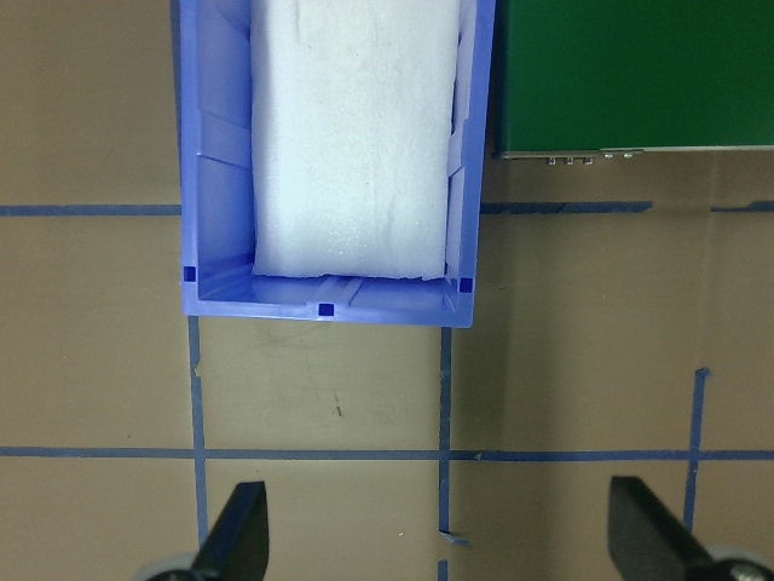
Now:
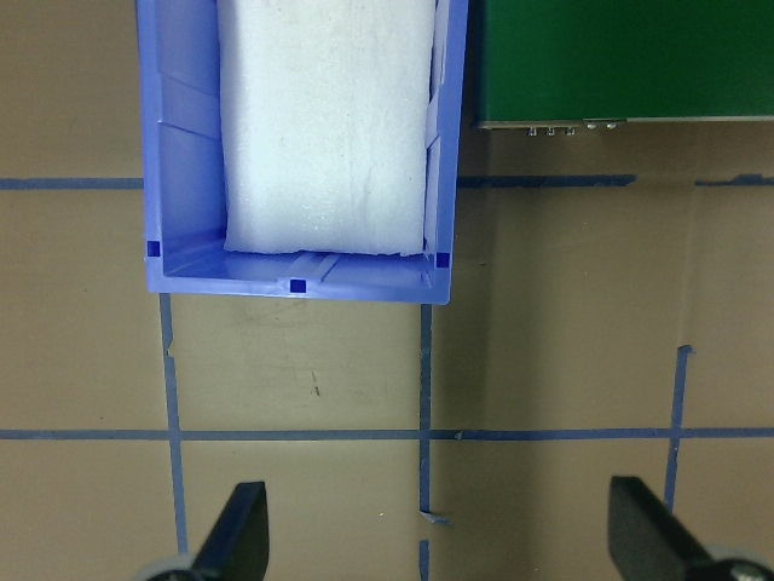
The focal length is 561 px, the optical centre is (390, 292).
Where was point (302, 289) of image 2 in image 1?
[330, 313]
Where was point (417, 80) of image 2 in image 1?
[440, 112]
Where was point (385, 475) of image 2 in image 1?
[405, 495]
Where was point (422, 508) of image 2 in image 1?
[442, 529]
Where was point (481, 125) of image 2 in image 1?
[503, 155]
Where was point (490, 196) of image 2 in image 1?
[509, 222]
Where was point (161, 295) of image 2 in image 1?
[190, 318]
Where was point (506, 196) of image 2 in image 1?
[524, 222]
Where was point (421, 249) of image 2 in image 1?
[442, 274]
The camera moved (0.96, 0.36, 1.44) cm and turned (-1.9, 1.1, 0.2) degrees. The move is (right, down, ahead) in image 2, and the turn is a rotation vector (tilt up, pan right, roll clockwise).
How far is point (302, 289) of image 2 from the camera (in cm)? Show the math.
In image 1: (330, 313)
Lens distortion: small
With the camera's turn undone = (330, 313) rotated by (1.9, -1.1, -0.2) degrees = (319, 295)
Parallax in x = 319 − 302 = 17 px
Pixels from centre = 319 − 390 = -71 px
Depth = (focal length × move right − pixels from centre × move ahead) ÷ parallax = (561 × 0.96 − (-71) × 1.44) ÷ 17 = (538.56 − (-102.24)) ÷ 17 = 640.8 ÷ 17 = 37.7 cm
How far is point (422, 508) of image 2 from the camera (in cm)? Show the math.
In image 1: (442, 529)
Lens distortion: small
With the camera's turn undone = (442, 529) rotated by (1.9, -1.1, -0.2) degrees = (431, 507)
Parallax in x = 431 − 422 = 9 px, too small to triangulate
Estimated depth ≈ 55.6 cm
